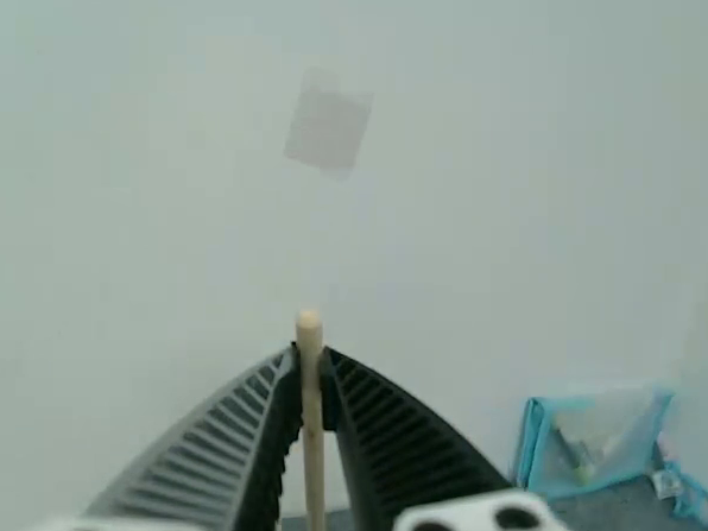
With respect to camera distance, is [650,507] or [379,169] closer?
[379,169]

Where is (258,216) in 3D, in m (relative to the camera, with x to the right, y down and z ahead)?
(-0.071, -0.036, 0.398)

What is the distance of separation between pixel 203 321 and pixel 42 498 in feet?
0.629

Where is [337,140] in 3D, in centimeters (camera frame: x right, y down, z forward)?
(-1.2, -9.1, 39.1)

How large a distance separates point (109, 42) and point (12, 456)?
0.312 m

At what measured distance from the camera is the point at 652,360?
62.2cm

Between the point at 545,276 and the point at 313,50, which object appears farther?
the point at 545,276

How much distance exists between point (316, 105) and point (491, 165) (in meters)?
0.161

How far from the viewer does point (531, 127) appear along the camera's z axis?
1.453ft

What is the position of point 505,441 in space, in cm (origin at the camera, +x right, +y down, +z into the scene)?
(16.7, 19.3, 59.2)

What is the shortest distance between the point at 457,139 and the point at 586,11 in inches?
5.35

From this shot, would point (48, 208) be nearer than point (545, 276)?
Yes

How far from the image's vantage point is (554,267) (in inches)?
20.31

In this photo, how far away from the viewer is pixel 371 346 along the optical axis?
0.481m

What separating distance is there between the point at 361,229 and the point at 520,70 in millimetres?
174

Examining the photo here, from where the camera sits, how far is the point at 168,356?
0.419 meters

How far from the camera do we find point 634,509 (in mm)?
583

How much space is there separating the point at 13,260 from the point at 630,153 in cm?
50.1

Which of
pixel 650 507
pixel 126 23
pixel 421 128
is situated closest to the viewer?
pixel 126 23

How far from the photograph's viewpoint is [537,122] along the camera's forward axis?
44.3 centimetres

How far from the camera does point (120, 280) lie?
1.258ft

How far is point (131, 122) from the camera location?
0.341 meters

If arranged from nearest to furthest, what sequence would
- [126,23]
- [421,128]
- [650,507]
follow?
1. [126,23]
2. [421,128]
3. [650,507]
